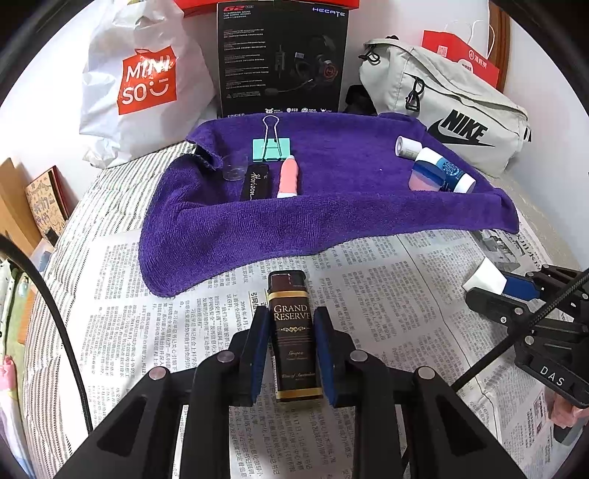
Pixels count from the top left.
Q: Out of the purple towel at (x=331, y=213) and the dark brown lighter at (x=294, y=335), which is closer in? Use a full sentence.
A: The nearer to the camera, of the purple towel at (x=331, y=213) and the dark brown lighter at (x=294, y=335), is the dark brown lighter.
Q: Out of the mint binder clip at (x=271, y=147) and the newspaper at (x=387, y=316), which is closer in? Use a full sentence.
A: The nearer to the camera, of the mint binder clip at (x=271, y=147) and the newspaper at (x=387, y=316), is the newspaper.
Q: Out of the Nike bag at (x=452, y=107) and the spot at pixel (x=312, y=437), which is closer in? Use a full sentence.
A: The nearer to the camera, of the Nike bag at (x=452, y=107) and the spot at pixel (x=312, y=437), is the spot at pixel (x=312, y=437).
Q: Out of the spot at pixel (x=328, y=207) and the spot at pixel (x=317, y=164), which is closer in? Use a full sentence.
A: The nearer to the camera, of the spot at pixel (x=328, y=207) and the spot at pixel (x=317, y=164), is the spot at pixel (x=328, y=207).
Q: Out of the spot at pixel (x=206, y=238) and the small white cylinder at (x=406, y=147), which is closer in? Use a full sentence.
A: The nearer to the camera, of the spot at pixel (x=206, y=238) and the small white cylinder at (x=406, y=147), is the spot at pixel (x=206, y=238).
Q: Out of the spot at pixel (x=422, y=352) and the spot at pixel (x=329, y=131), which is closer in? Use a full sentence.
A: The nearer to the camera, of the spot at pixel (x=422, y=352) and the spot at pixel (x=329, y=131), is the spot at pixel (x=422, y=352).
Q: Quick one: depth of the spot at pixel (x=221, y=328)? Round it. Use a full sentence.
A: The range from the camera to the spot at pixel (x=221, y=328) is 0.12 metres.
